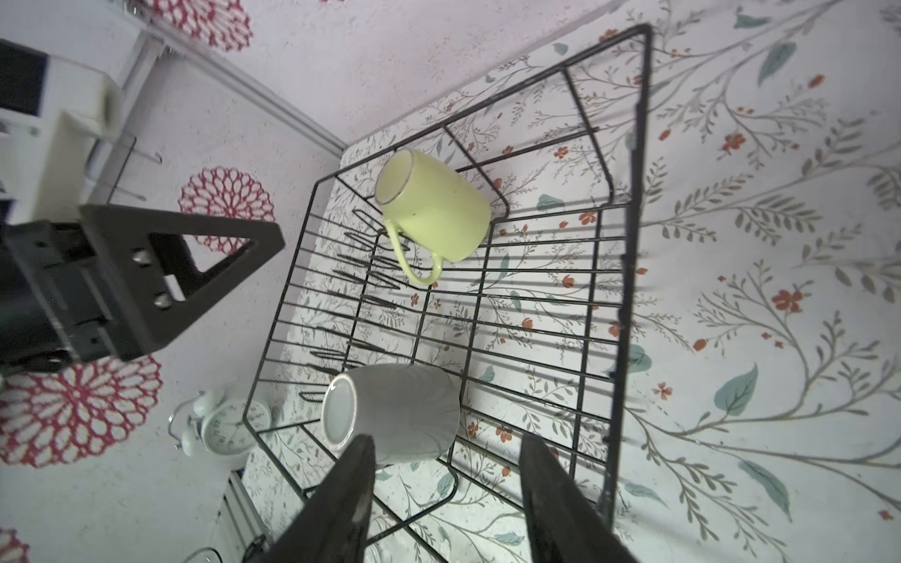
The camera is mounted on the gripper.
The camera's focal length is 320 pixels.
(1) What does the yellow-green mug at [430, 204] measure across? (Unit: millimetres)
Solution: roughly 91 mm
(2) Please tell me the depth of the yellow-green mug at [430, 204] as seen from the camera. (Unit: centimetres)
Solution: 29.2 cm or so.
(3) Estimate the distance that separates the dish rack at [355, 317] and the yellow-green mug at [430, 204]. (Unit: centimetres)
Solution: Roughly 25.7 cm.
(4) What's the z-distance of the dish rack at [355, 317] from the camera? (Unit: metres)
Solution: Its depth is about 0.481 m.
